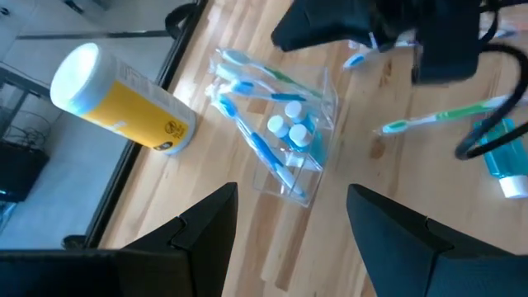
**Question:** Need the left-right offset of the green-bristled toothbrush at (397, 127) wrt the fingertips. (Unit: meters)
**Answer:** 0.162 m right

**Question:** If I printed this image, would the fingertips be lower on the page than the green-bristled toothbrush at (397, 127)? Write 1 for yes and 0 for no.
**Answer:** 1

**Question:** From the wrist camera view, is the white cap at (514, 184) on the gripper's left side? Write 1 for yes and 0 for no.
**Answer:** 0

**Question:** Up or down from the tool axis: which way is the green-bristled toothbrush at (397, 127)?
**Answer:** down

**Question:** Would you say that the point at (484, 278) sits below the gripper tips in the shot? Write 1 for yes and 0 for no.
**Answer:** 1

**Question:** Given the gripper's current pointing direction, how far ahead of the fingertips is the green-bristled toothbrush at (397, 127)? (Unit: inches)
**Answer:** 9.6 in

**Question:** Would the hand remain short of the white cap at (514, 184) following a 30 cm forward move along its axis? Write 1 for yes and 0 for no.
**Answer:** 0

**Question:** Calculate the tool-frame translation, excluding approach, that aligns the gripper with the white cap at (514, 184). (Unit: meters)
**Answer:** 0.247 m right and 0.071 m down

